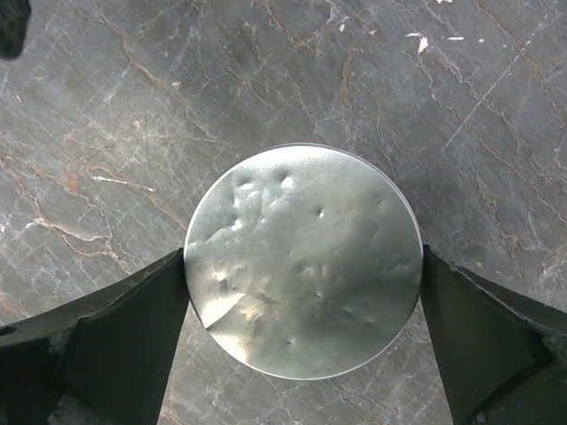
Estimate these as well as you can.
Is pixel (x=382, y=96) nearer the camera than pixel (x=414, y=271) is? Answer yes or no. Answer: No
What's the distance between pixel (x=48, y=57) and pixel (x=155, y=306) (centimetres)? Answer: 16.2 cm
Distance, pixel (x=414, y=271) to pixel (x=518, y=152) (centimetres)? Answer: 12.2 cm
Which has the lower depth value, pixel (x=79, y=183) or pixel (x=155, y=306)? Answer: Pixel (x=155, y=306)
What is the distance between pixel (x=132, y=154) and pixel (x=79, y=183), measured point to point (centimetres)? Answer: 3.3 cm
